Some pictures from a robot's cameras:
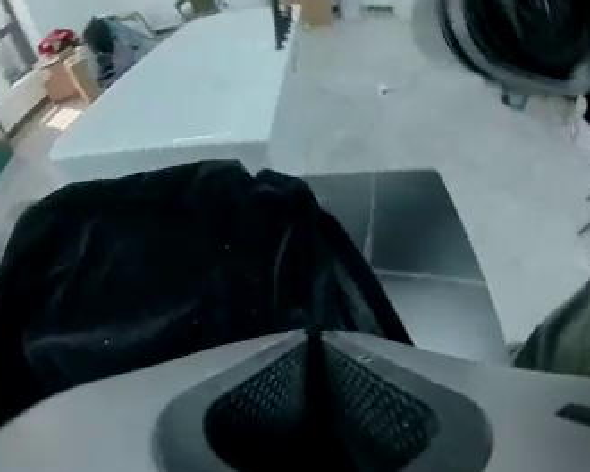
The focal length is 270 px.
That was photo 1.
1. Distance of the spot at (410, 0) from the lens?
Depth: 2.60 meters.
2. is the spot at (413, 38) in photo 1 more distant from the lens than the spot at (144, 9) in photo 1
No.
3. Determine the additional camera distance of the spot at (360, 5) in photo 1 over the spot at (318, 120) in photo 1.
1.14 meters more distance.
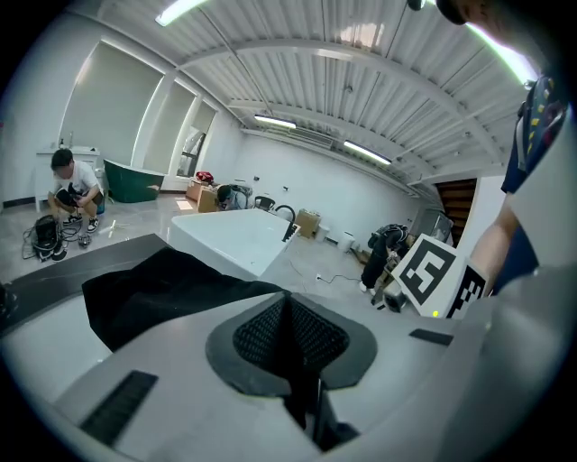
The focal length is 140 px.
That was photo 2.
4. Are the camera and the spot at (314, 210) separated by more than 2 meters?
Yes.
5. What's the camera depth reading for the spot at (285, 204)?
4.72 meters from the camera.
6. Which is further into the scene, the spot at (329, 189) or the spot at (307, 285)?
Farther: the spot at (329, 189)
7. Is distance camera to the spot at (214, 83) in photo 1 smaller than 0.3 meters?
No.
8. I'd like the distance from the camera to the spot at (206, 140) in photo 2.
Roughly 3.30 meters from the viewpoint.
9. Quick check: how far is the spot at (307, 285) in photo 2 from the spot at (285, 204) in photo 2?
Looks like 3.35 meters.
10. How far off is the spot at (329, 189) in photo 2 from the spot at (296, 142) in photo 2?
Best guess: 1.86 meters.
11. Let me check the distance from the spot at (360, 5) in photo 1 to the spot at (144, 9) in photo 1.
~3.39 meters
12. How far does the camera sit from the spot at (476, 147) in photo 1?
Depth: 1.43 meters.
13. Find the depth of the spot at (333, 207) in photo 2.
Somewhere near 4.40 meters.
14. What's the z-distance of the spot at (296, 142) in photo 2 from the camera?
Roughly 3.88 meters from the viewpoint.
